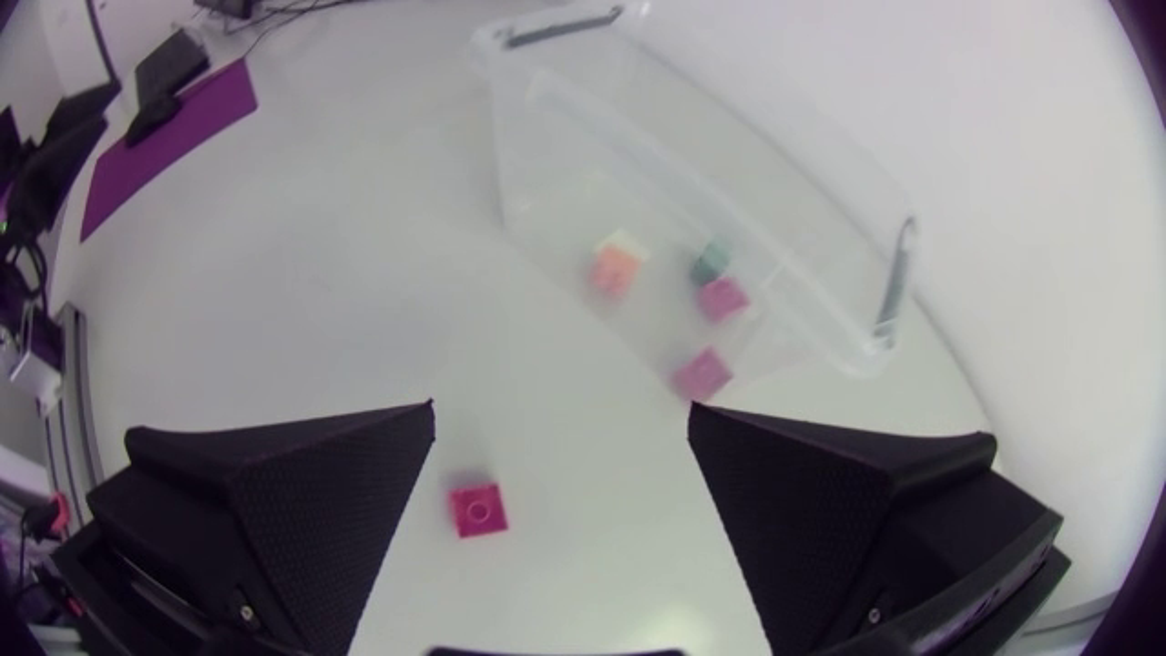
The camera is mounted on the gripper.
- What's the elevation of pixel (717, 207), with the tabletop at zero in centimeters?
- 17.6 cm
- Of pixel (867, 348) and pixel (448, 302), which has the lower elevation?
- pixel (448, 302)
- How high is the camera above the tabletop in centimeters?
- 28.4 cm
